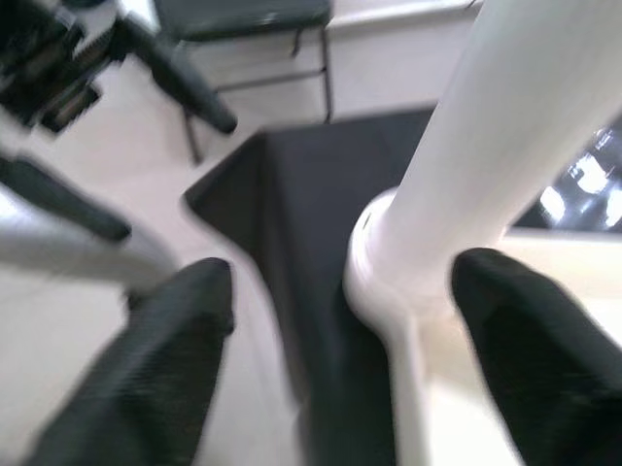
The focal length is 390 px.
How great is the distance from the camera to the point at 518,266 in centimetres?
8.4

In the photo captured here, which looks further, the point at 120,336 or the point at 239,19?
the point at 239,19

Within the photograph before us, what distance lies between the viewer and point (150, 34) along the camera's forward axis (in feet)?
0.635

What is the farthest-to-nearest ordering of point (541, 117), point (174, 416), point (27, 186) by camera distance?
point (27, 186) > point (541, 117) > point (174, 416)

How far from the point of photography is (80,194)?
0.175m

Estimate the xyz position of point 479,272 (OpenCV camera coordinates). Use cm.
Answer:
(3.8, 1.0, 8.7)

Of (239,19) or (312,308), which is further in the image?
(239,19)

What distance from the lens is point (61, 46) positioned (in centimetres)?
19.7

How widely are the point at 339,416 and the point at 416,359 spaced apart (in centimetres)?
5.8

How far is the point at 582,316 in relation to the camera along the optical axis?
0.066m

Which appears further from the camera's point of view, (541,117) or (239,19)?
(239,19)

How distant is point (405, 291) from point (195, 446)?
4.67 inches

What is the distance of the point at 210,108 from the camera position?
8.08 inches

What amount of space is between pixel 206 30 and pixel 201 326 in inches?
37.68

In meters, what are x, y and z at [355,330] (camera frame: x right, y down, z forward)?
(0.024, 0.055, 0.208)

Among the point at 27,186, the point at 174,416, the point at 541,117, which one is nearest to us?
the point at 174,416

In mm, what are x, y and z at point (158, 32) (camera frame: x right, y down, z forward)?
(-74, -96, 195)

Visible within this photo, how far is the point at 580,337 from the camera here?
2.49 inches

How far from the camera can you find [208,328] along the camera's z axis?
7.9cm

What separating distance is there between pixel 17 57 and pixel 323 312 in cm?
19.6

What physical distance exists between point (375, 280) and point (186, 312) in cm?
11.7

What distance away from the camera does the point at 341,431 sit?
0.186 metres

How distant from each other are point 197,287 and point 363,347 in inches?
5.50
